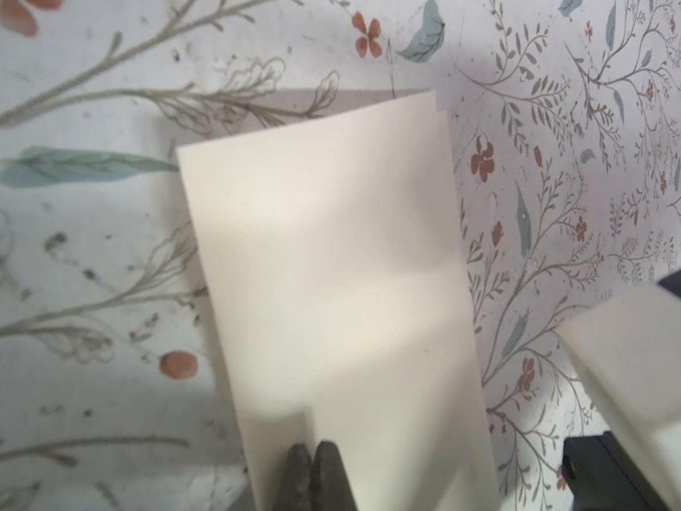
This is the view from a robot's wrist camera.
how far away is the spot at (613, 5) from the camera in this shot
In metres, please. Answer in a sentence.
It's 0.243 meters away.
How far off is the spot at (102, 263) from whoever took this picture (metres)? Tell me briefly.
Roughly 0.068 meters.
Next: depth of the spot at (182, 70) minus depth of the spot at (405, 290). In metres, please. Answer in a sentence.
That's about -0.045 meters.
